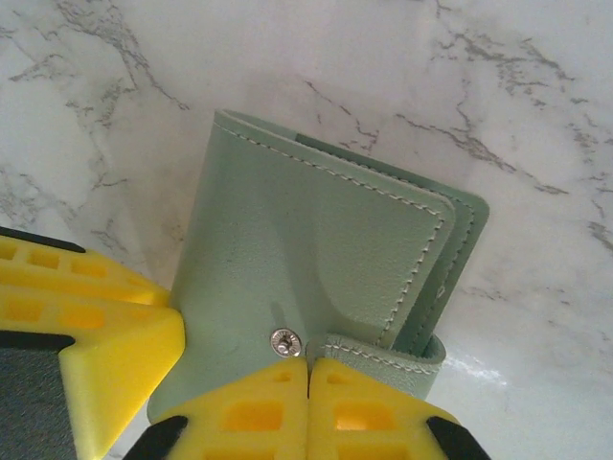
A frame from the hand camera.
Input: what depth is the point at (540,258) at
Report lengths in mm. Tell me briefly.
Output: 101 millimeters or so.
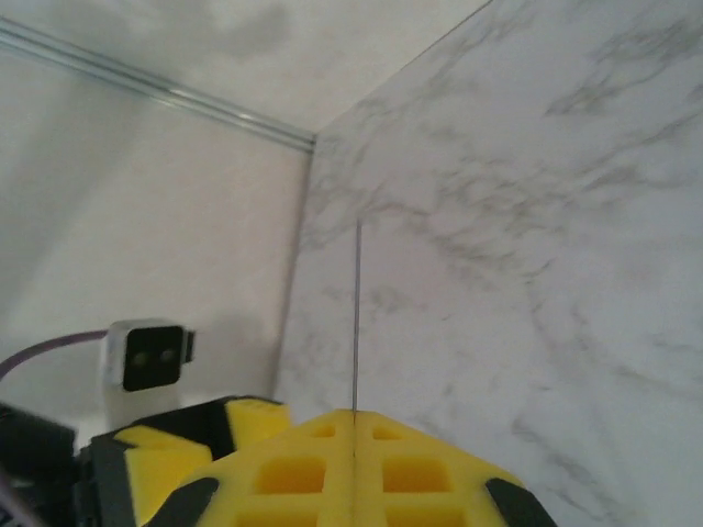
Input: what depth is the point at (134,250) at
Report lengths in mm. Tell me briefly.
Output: 743 millimeters or so.
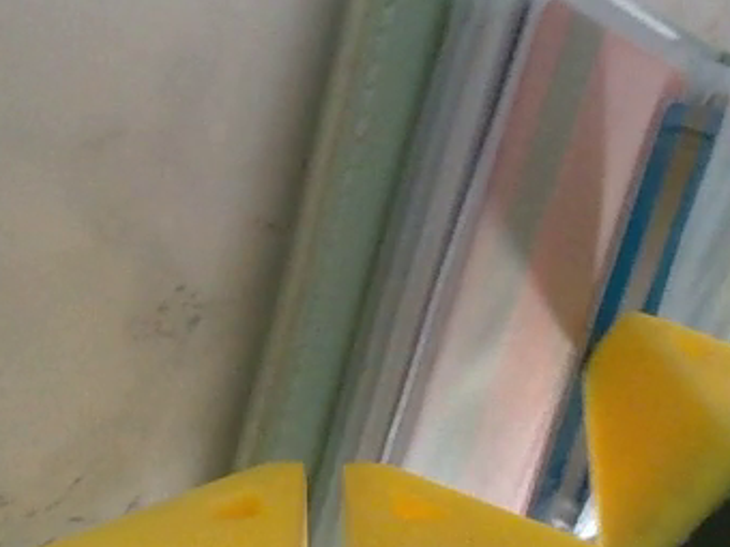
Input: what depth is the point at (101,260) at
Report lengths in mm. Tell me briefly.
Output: 82 millimeters or so.
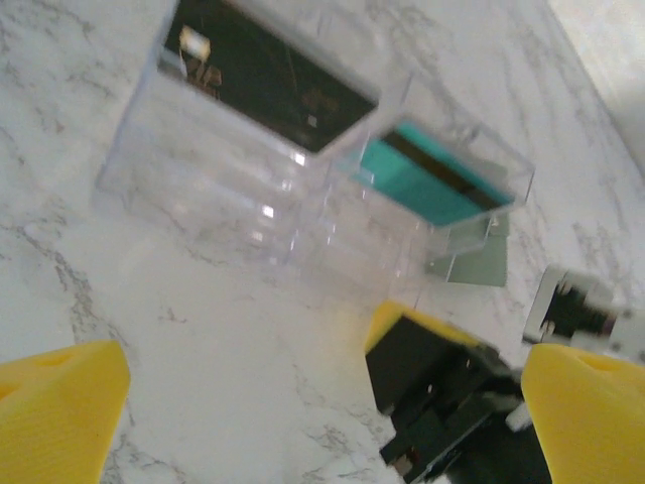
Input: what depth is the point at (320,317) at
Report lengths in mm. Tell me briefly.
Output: 261 millimeters or so.
